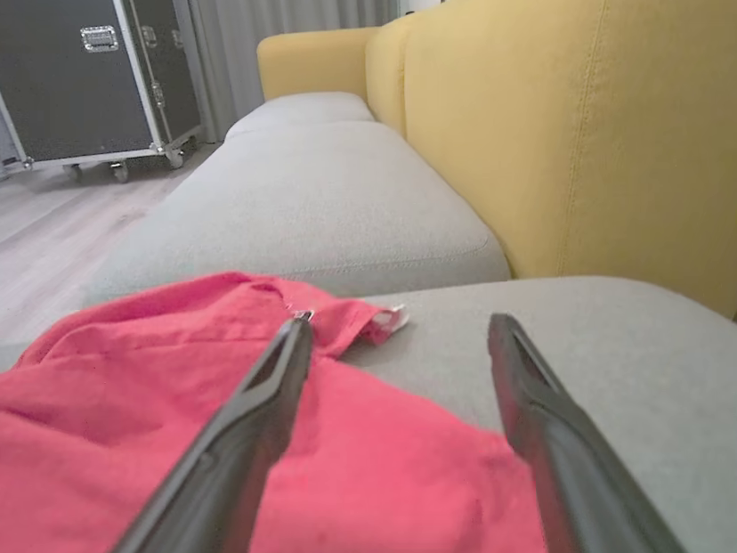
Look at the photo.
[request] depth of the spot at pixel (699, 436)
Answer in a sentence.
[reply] The depth is 21.9 centimetres.
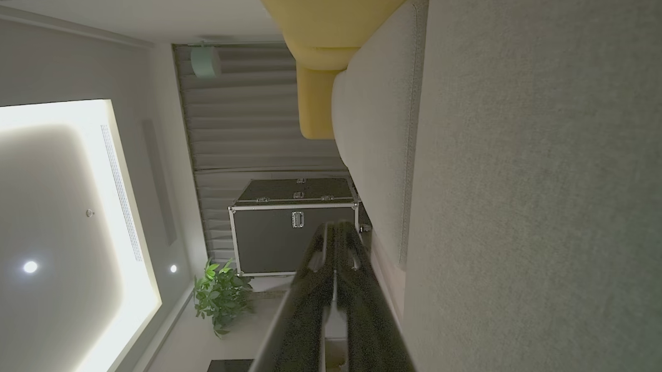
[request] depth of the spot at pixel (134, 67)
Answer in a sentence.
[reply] The depth is 312.5 centimetres.
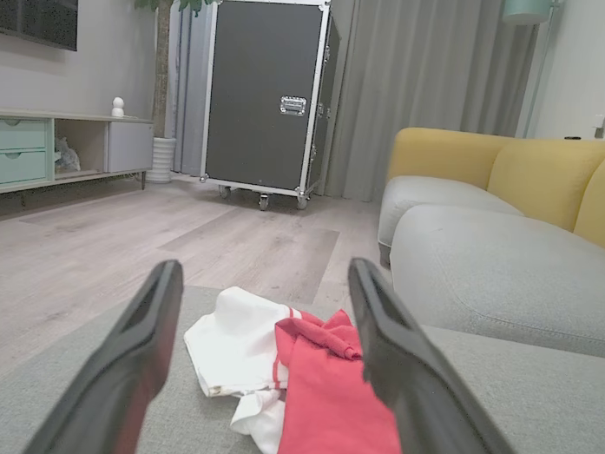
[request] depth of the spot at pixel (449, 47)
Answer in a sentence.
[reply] The depth is 348.2 centimetres.
